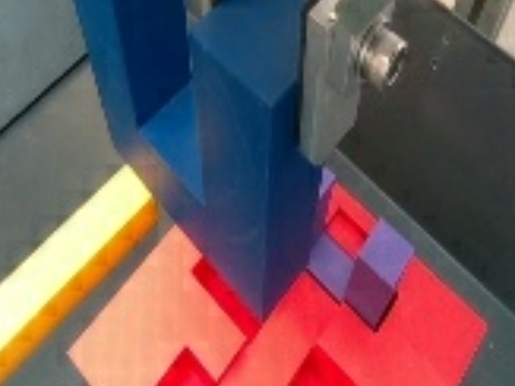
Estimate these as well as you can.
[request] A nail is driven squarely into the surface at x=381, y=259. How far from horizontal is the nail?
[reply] 87 degrees
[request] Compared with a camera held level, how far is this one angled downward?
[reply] 57 degrees
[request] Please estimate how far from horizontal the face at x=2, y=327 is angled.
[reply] 5 degrees
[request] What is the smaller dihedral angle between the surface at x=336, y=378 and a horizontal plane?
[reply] 90 degrees
